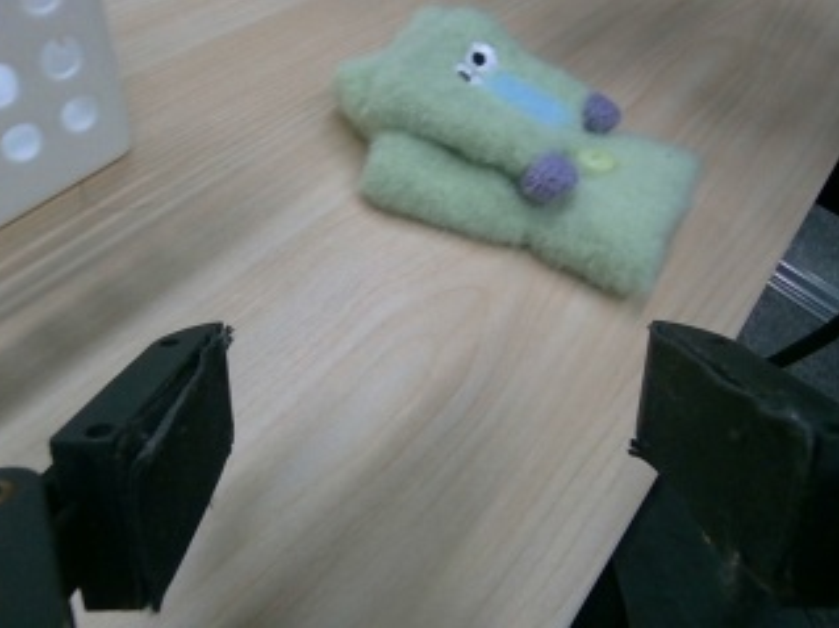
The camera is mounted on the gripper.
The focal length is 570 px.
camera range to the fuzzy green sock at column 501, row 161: 15.9 centimeters.
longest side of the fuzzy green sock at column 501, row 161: 11.1 centimeters.
